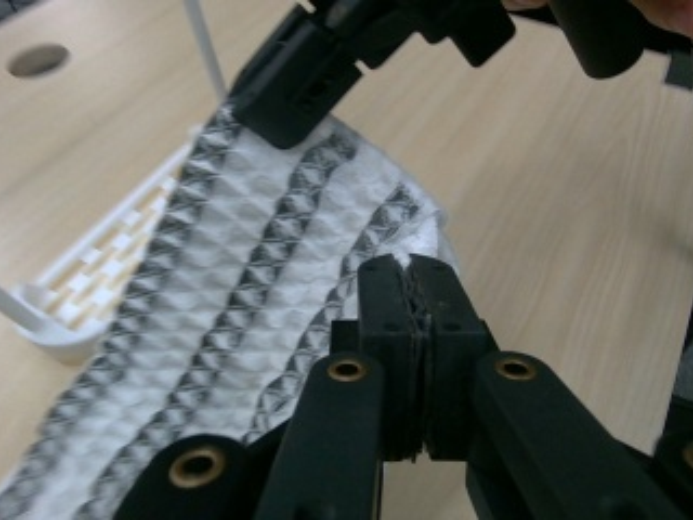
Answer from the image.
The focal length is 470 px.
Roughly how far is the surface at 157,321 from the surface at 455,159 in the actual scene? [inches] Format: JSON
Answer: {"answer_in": 8.4}
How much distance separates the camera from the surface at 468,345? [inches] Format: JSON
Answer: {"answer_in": 2.9}
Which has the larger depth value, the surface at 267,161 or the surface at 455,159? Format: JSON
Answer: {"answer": "surface at 455,159"}
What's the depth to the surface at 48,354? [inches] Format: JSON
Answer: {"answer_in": 9.4}
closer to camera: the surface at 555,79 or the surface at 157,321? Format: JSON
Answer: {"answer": "surface at 157,321"}
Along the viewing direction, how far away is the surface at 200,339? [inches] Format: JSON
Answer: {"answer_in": 7.3}
